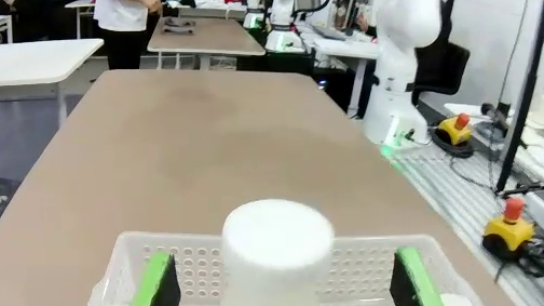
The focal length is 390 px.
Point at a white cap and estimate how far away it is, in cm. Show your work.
Position in the image: (277, 241)
Opposite edges: (222, 243), (332, 243)
Size in the image = 332 - 222 = 110 px
Actual size ~ 4.5 cm
Depth = focal length * actual size / size in the image = 390 * 4.5 / 110 = 16.0 cm
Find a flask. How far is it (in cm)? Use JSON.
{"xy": [266, 287], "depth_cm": 14.8}
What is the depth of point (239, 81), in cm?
101.7
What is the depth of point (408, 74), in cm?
98.7
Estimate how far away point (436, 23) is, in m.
0.871
